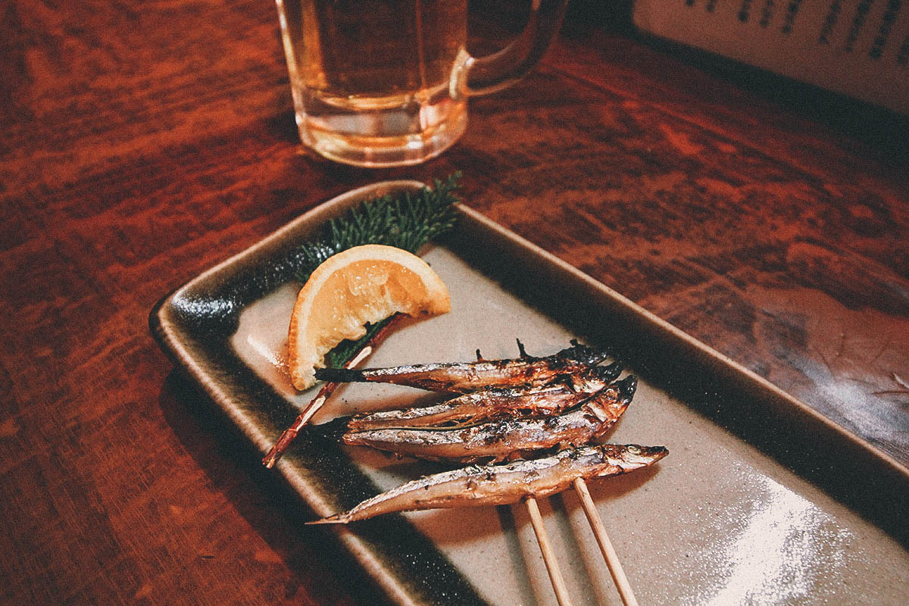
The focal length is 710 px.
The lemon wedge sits 28.9 centimeters from the camera.
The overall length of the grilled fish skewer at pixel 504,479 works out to 11.6 centimeters.
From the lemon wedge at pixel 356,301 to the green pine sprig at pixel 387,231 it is 4.6 centimeters.
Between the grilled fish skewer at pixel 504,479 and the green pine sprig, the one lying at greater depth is the green pine sprig.
